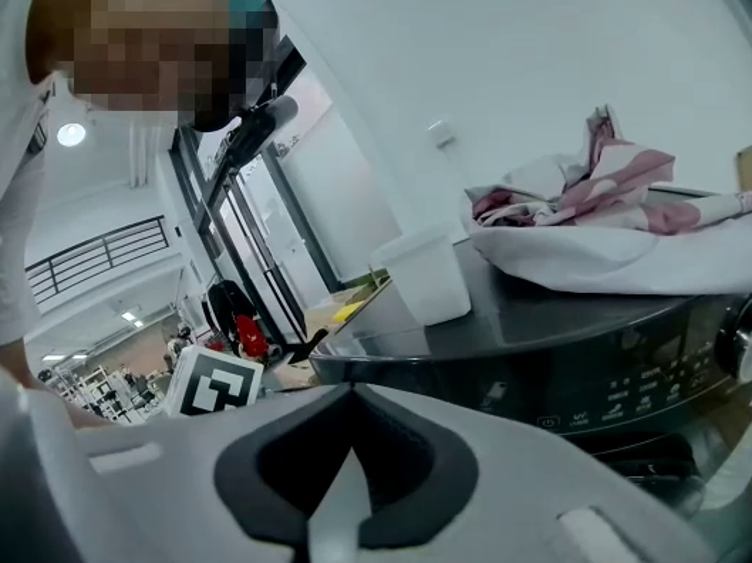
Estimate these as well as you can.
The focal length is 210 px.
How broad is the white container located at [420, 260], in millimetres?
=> around 58 millimeters
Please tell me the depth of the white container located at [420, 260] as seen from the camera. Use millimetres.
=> around 174 millimeters
